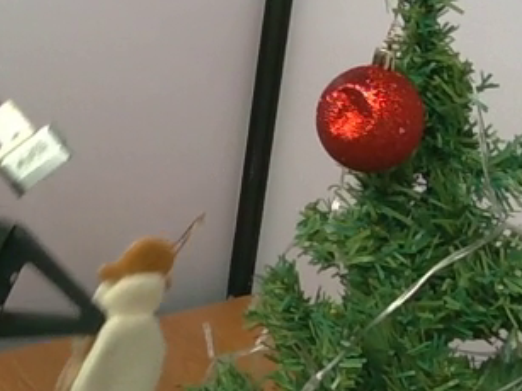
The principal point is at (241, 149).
Express the location of the tree relative to the camera as a 3D vector in mm, with the axes being x right, y down, z forward.
=> [105, 101, 312]
From the gripper camera's point of view, where exactly is the red bauble? Please answer with x, y, z in mm using the axes x right, y down, z forward.
=> [56, -15, 286]
